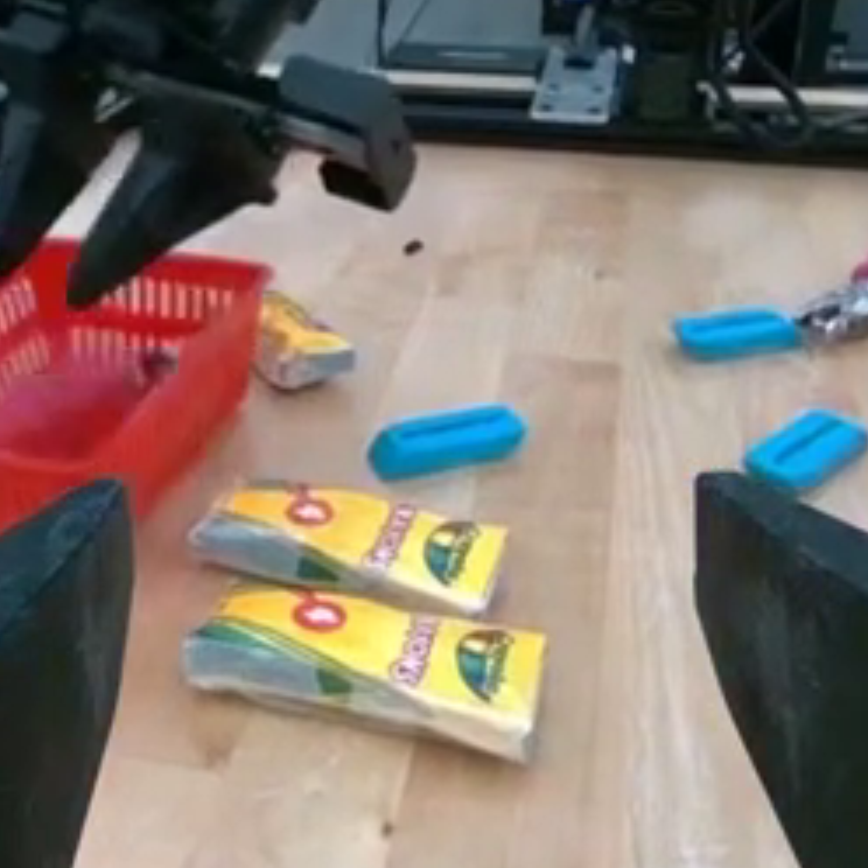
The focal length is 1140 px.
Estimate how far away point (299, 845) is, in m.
0.275
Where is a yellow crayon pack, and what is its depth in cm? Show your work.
Pixel: (316, 652)
Edge pixels: (203, 624), (538, 700)
Span in the image = √((538 − 203)² + (700 − 624)²) = 344 px
True span ≈ 9.1 cm
Distance = focal length × true span ÷ span in the image = 1140 × 9.1 ÷ 344 = 30.2 cm
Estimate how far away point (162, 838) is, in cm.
27.8
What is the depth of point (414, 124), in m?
0.750
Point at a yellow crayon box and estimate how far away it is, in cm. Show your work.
Pixel: (295, 533)
Edge pixels: (208, 516), (497, 570)
Span in the image = √((497 − 208)² + (570 − 516)²) = 294 px
True span ≈ 9.2 cm
Distance = focal length × true span ÷ span in the image = 1140 × 9.2 ÷ 294 = 35.7 cm
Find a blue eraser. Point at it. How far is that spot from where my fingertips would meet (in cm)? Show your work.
Where the fingertips would meet: pixel (405, 516), depth ≈ 11.0 cm
Blue eraser: pixel (467, 439), depth ≈ 41.5 cm
Forward = object depth − fingertip depth = 41.5 − 11.0 = 30.5 cm
Right of the fingertips ≈ 5.1 cm
Down from the fingertips ≈ 2.5 cm
Distance = √(forward² + right² + down²) = √(30.5² + 5.1² + 2.5²) = 31.0 cm
